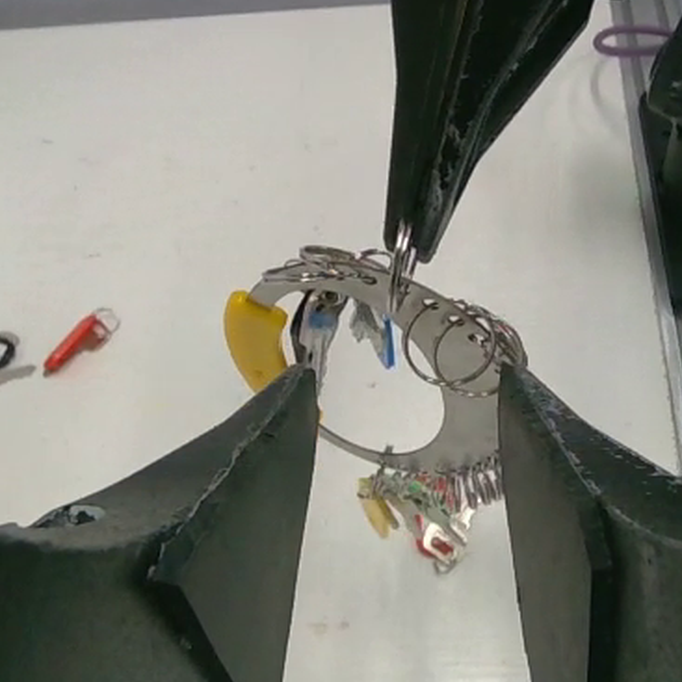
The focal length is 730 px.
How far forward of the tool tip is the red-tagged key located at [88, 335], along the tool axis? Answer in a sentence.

Along the tool axis, the red-tagged key located at [88, 335] sits beyond the tool tip by 219 mm.

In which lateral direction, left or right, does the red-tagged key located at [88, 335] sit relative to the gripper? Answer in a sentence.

With respect to the fingers, the red-tagged key located at [88, 335] is located on the left.

